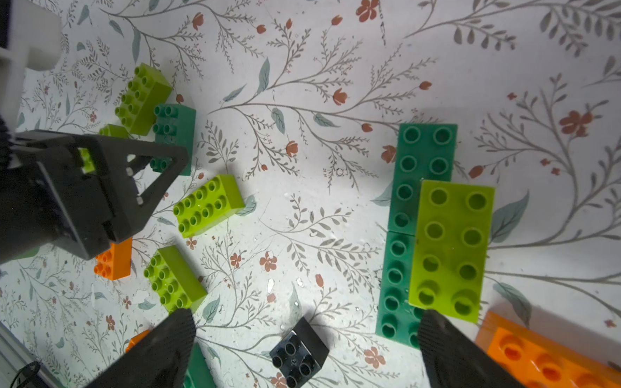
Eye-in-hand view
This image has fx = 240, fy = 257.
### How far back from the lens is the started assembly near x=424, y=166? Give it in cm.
13.8 centimetres

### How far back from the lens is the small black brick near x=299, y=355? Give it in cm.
17.8 centimetres

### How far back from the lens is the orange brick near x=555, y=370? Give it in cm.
12.0 centimetres

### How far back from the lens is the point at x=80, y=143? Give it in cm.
13.8 centimetres

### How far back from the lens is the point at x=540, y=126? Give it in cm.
13.6 centimetres

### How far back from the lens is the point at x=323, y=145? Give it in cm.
18.6 centimetres

